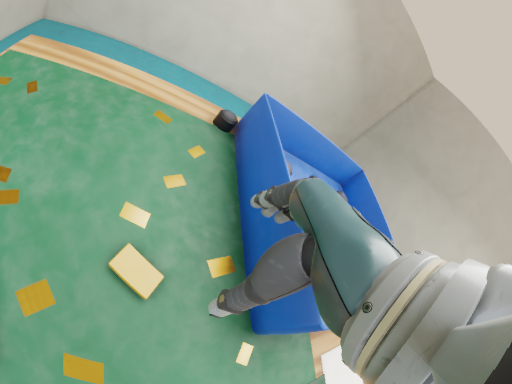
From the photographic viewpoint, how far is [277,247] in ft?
0.339

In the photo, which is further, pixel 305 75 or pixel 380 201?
pixel 380 201

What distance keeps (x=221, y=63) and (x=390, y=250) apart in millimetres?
2613

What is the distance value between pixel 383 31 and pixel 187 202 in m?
3.072

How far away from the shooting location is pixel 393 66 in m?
2.155

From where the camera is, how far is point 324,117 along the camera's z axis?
2956mm

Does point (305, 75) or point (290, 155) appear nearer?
point (290, 155)

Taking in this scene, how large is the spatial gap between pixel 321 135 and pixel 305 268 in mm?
660

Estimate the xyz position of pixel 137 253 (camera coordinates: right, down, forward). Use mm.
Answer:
(-166, 86, 247)

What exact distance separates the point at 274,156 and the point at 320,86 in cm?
265.2

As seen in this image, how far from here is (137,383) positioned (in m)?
0.151

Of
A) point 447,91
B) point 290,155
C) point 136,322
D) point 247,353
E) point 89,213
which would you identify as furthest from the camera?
point 447,91

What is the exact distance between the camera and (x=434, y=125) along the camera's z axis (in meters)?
2.179

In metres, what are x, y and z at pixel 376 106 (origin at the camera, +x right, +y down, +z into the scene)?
(1.978, -1.403, 2.786)

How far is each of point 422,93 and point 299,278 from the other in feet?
13.020

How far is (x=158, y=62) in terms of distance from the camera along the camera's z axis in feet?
5.958

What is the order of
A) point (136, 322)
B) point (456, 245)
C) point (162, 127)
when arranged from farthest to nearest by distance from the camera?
point (456, 245), point (162, 127), point (136, 322)

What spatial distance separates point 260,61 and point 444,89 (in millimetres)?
2992

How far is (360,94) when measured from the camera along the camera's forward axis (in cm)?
260.3

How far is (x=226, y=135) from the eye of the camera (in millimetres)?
556

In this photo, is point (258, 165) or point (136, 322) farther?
point (258, 165)

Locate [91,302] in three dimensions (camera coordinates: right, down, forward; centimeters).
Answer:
(-21.1, 14.1, 17.7)

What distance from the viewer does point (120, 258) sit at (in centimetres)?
22.7
